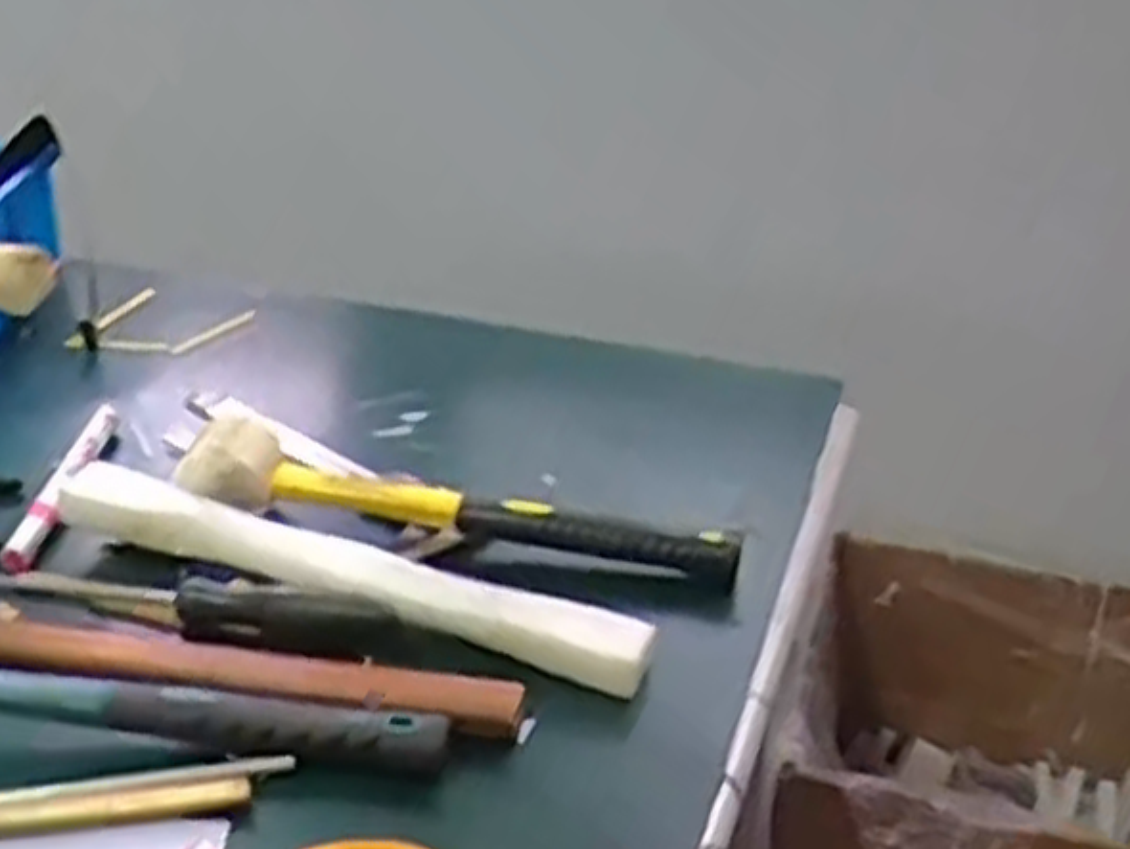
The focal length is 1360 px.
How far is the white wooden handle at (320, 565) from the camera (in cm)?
64.5
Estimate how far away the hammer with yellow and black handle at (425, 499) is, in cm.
68.0
